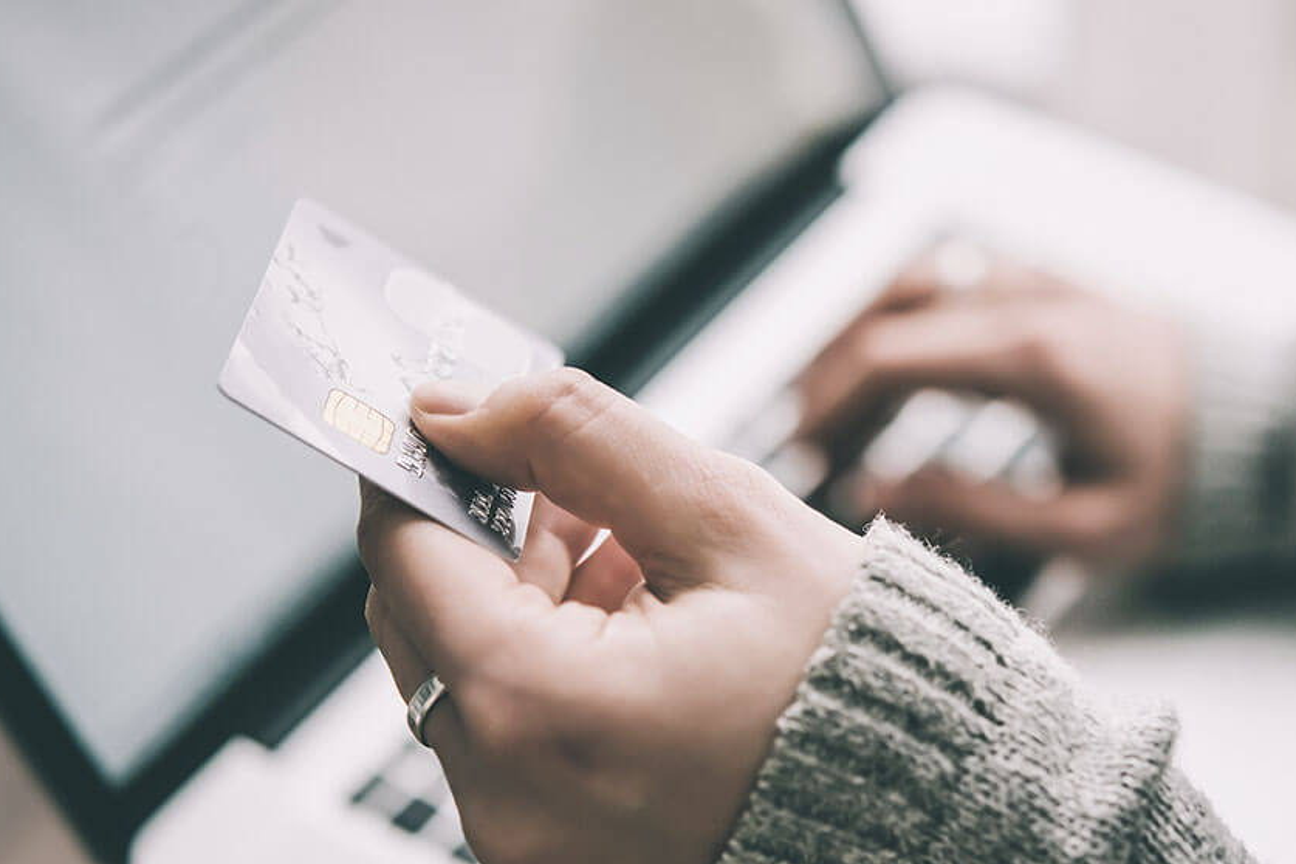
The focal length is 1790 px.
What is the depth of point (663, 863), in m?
0.323
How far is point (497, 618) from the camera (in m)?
0.317
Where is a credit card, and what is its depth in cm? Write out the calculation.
Location: (372, 366)
Edge pixels: (274, 253), (524, 528)
Size in pixels = sqrt((524 - 274)^2 + (528 - 253)^2) = 372 px
Actual size ≈ 7.2 cm
Depth = focal length * actual size / size in pixels = 1790 * 7.2 / 372 = 34.6 cm
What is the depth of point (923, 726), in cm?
32.3
